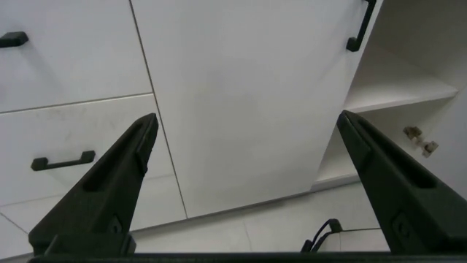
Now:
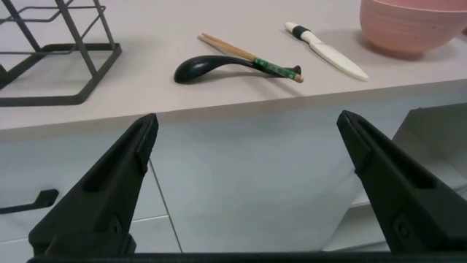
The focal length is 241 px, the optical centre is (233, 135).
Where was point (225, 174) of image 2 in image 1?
[212, 29]
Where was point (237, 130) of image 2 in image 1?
out of view
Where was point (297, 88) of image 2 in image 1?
out of view
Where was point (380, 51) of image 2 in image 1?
out of view
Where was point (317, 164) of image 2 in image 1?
[306, 28]
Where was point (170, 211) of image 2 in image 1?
[155, 83]
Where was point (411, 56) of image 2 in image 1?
out of view
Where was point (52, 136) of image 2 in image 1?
out of view
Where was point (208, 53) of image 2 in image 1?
out of view
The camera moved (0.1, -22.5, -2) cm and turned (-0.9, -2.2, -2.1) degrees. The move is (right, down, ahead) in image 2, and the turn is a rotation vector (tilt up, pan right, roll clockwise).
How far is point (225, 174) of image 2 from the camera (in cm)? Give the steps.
Same point in image 1: (212, 29)
Lens distortion: small
With the camera's turn undone = (212, 29) rotated by (0.9, 2.2, 2.1) degrees = (225, 24)
Parallax in y = 24 - 174 = -150 px
Pixels from centre = 24 - 135 = -111 px
Depth = (focal length * move down - pixels from centre * move ahead) / parallax = (241 * (-22.5) - (-111) * (-2)) / (-150) = (-5422.5 - 222) / (-150) = -5644.5 / (-150) = 37.6 cm
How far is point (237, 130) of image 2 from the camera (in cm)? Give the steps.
Same point in image 1: out of view, so can't triangulate
Estimated depth: about 31.5 cm
